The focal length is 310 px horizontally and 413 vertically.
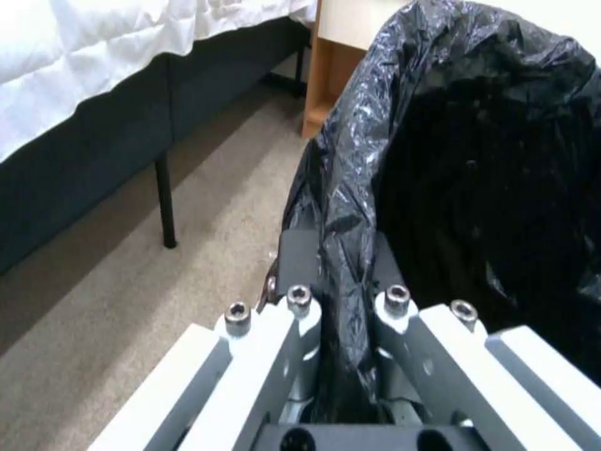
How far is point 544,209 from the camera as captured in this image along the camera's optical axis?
19.1 centimetres

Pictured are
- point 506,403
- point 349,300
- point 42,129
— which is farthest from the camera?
point 42,129

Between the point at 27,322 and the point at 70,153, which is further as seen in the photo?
the point at 27,322

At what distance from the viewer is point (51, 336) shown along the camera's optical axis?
0.50 meters

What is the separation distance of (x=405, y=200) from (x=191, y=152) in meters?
0.86

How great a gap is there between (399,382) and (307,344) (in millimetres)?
27

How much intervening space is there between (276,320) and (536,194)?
19.0cm

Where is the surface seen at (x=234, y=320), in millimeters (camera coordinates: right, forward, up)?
(-18, 85, -20)

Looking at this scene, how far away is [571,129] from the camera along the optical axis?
0.550 ft

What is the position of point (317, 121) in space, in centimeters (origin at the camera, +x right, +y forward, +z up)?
(6.3, 112.2, 28.1)

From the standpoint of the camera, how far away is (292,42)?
1.10 metres

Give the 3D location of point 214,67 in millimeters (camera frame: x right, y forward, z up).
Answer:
(-177, 636, 242)

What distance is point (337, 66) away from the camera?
1.30 metres

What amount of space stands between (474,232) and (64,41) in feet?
1.19

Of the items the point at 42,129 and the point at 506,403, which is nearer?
the point at 506,403

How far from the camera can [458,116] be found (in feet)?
0.56

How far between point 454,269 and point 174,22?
411 mm

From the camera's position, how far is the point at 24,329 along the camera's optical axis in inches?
19.59

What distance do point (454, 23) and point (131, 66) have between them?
1.217 ft

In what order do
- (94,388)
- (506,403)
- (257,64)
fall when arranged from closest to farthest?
(506,403) < (94,388) < (257,64)

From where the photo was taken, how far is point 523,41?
0.14 metres

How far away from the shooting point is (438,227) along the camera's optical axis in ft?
0.69

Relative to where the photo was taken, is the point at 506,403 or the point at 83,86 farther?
the point at 83,86
